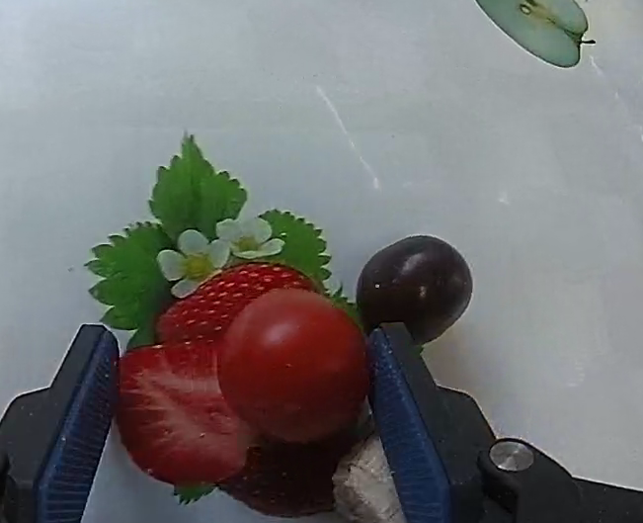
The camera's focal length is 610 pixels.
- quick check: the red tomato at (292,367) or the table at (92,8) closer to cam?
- The red tomato.
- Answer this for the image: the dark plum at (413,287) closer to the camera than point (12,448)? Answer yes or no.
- no
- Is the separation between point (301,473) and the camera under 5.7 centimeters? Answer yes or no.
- no
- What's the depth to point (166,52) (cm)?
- 16.5 centimeters, roughly.
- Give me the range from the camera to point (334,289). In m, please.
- 0.152 meters.
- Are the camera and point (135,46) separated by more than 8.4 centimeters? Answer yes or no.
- yes
